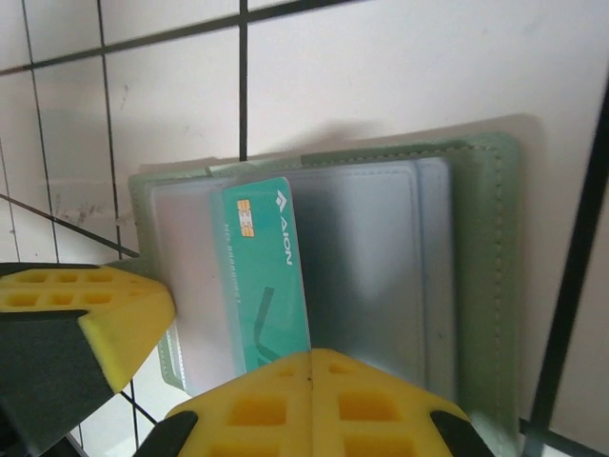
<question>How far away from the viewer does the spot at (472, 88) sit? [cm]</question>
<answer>Approx. 8.2cm.</answer>
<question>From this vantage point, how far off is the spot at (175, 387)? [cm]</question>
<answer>Approx. 18.5cm.</answer>
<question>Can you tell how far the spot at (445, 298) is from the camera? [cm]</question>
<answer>Approx. 9.1cm.</answer>
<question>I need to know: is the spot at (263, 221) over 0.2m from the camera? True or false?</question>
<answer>False.</answer>
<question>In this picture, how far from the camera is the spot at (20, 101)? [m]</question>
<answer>Approx. 0.263m.</answer>
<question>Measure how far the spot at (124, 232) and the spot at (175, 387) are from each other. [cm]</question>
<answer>Approx. 8.4cm.</answer>
